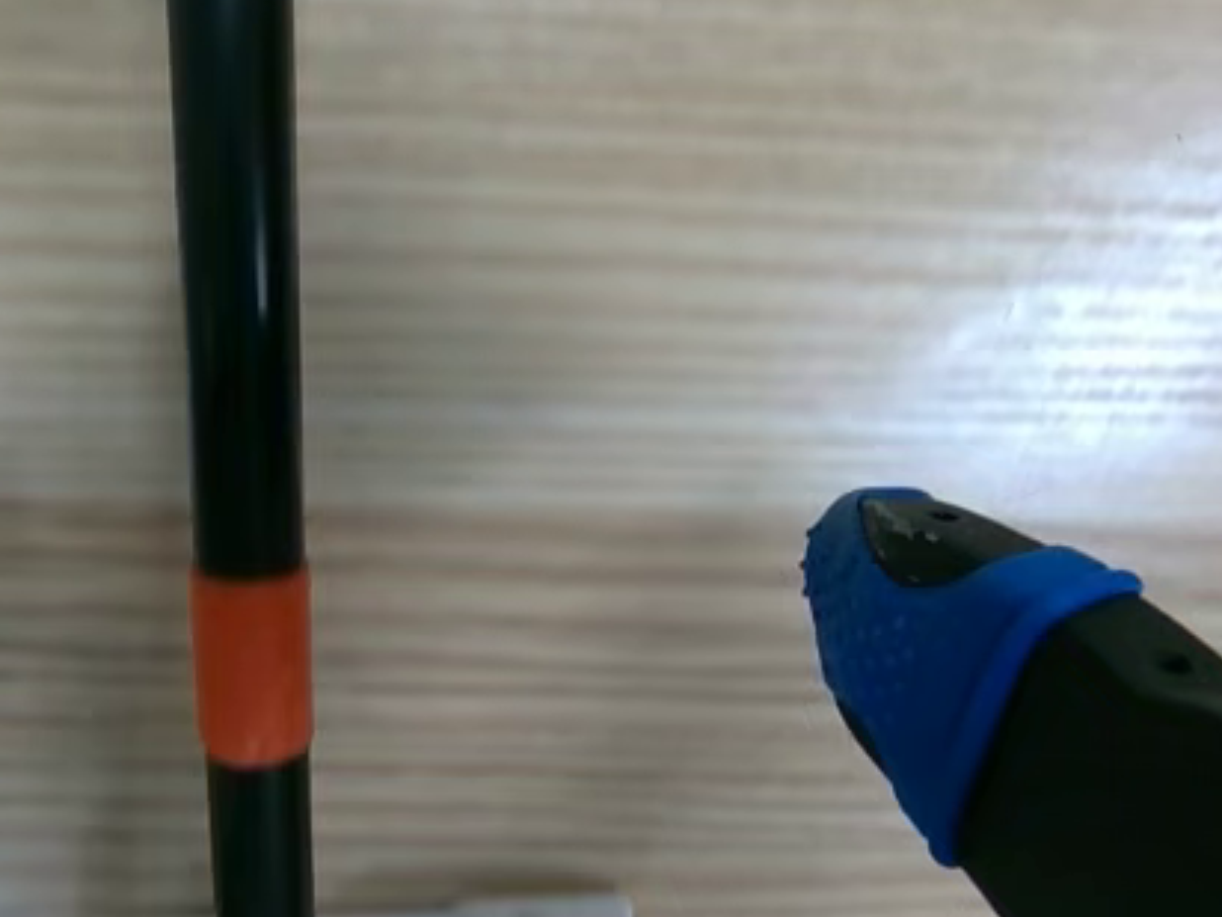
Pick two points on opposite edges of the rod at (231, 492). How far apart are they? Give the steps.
Actual size: about 1.1 cm
Endpoints: (193, 493), (300, 491)
Apparent size = sqrt((300 - 193)^2 + (493 - 491)^2) = 107 px
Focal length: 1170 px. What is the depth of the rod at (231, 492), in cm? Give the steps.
Distance = focal length * actual size / apparent size = 1170 * 1.1 / 107 = 12.0 cm
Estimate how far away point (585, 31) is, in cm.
12.9
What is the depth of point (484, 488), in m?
0.150
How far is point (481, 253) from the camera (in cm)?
13.8
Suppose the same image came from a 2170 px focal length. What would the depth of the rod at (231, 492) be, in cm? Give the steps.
Distance = focal length * actual size / apparent size = 2170 * 1.1 / 107 = 22.3 cm
